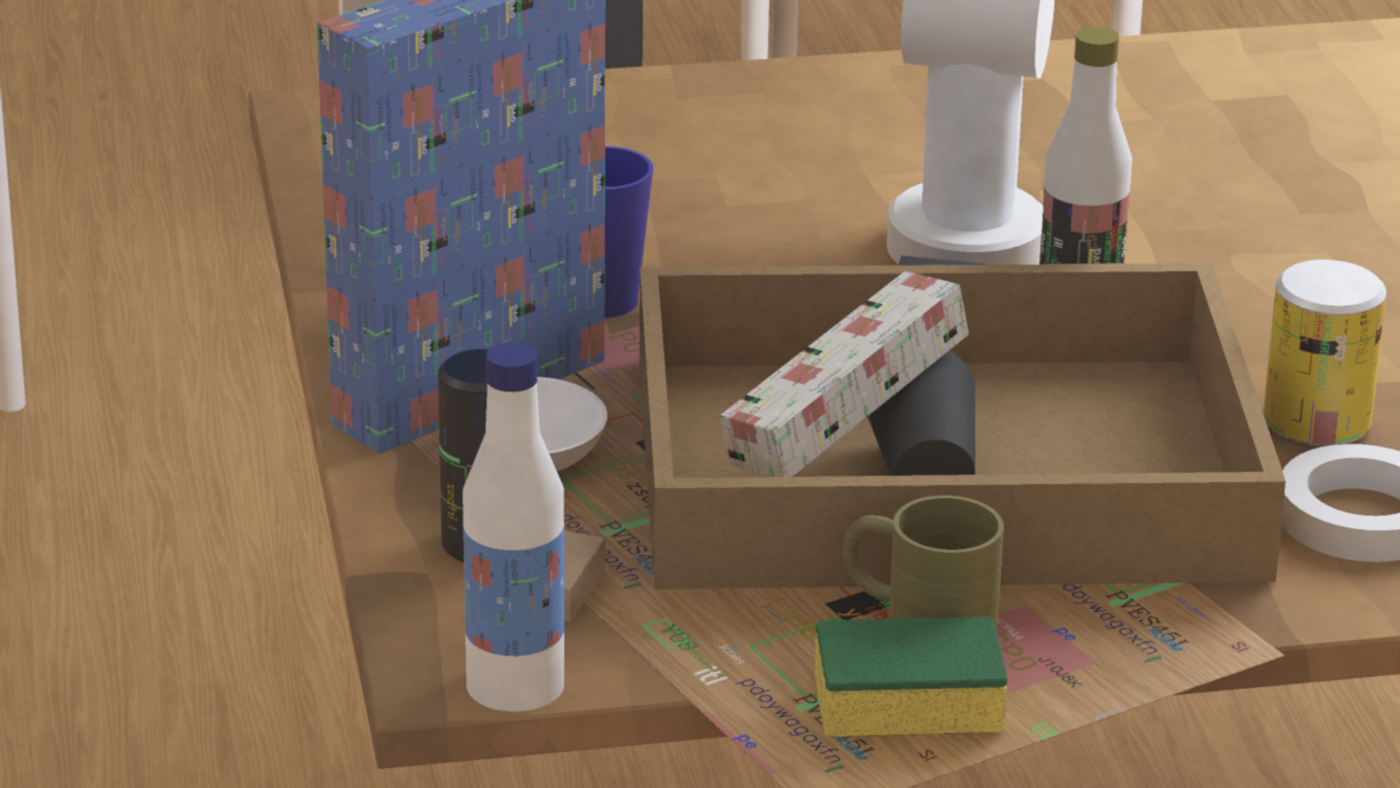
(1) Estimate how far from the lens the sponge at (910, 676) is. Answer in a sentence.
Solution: It's about 238 centimeters away.
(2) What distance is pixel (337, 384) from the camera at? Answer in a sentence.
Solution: It's roughly 269 centimeters from the lens.
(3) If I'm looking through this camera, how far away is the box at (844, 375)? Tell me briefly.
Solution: Maybe 256 centimeters.
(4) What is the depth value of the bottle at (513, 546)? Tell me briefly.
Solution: Roughly 235 centimeters from the viewpoint.
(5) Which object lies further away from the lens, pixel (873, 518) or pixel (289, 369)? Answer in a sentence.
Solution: Pixel (289, 369) is deeper.
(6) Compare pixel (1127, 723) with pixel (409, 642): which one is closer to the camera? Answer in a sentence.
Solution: Pixel (409, 642) is closer.
